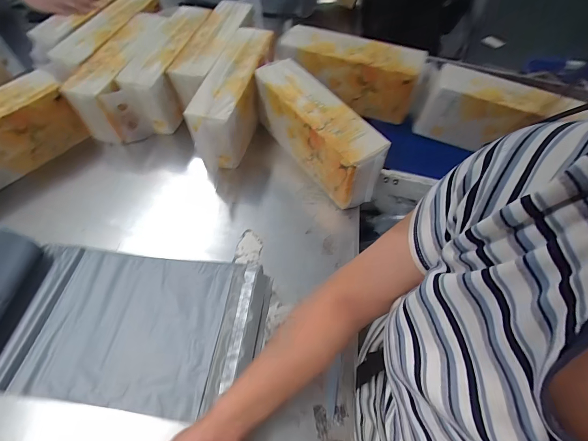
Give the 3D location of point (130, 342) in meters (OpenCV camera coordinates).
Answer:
(-0.253, 0.189, 0.494)

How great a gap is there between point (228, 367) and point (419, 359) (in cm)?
31.9

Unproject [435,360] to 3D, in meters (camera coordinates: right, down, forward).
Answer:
(0.101, 0.100, 0.227)

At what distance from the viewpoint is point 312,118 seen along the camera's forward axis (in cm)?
55.9

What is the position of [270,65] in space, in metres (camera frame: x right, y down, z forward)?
(-0.047, -0.310, 0.637)

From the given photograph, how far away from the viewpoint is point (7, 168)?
2.087ft

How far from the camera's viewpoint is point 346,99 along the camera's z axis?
70.0 cm

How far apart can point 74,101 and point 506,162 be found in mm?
734

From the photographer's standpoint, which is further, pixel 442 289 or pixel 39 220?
pixel 39 220

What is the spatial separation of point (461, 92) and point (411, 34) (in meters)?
0.33

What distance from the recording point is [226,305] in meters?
0.52

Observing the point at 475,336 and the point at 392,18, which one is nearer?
the point at 475,336

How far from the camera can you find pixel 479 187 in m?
0.23

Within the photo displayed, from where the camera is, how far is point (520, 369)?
0.614 ft

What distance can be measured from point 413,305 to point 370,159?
30.6 cm

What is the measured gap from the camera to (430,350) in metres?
0.23

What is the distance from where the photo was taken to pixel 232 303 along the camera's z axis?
0.52 meters

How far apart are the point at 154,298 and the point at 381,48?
62.7 cm

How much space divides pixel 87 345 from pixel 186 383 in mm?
170

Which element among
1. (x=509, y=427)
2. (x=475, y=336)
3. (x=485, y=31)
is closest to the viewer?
(x=509, y=427)

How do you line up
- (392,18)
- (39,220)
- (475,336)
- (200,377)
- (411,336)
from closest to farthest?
(475,336)
(411,336)
(200,377)
(39,220)
(392,18)

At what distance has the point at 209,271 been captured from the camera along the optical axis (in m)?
0.55

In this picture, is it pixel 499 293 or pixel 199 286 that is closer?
pixel 499 293
